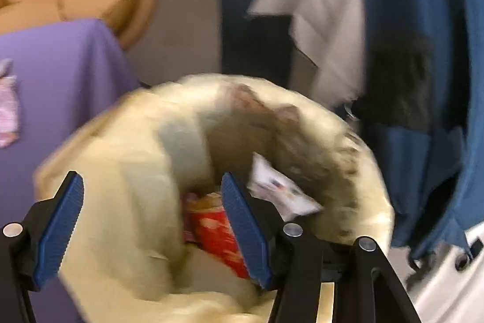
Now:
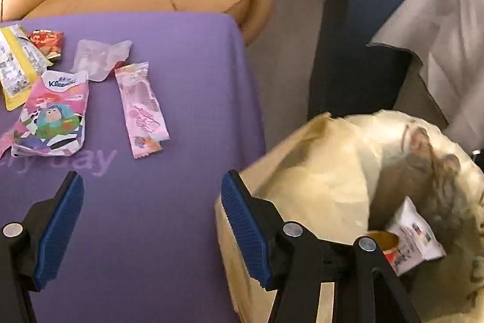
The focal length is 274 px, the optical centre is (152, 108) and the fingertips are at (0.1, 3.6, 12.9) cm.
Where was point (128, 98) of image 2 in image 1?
out of view
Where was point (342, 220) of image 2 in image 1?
[132, 178]
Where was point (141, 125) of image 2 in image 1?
[3, 123]
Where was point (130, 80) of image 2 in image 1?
out of view
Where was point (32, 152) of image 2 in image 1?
out of view
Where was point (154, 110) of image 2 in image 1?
[10, 110]
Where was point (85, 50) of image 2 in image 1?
out of view
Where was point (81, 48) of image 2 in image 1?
out of view
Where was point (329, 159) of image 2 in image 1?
[117, 126]
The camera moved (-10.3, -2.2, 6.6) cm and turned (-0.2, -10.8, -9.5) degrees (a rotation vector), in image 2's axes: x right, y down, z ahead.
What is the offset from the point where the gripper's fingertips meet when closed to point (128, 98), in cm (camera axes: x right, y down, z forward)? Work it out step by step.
Same point in image 1: out of view, so can't triangulate
Depth ≈ 25.8 cm
Right of the camera = (x − centre x) × depth ÷ focal length = (128 − 152) × 25.8 ÷ 274 = -2.3 cm
Down from the camera = (y − centre y) × depth ÷ focal length = (98 − 108) × 25.8 ÷ 274 = -0.9 cm
Offset = (right, down, depth) − fingertips = (-2.3, -0.9, 25.8) − (0.1, 3.6, 12.9) = (-2.4, -4.5, 12.9) cm
Between the fingers? no
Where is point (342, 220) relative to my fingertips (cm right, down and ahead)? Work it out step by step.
Same point in image 1: (132, 178)
Lens distortion: too large to triangulate
Depth ≈ 11.6 cm
Right of the camera ≈ 10.7 cm
Down from the camera ≈ 6.3 cm
Offset = (right, down, depth) − fingertips = (10.7, 6.3, 11.6) − (0.1, 3.6, 12.9) = (10.6, 2.7, -1.3) cm
Between the fingers? no
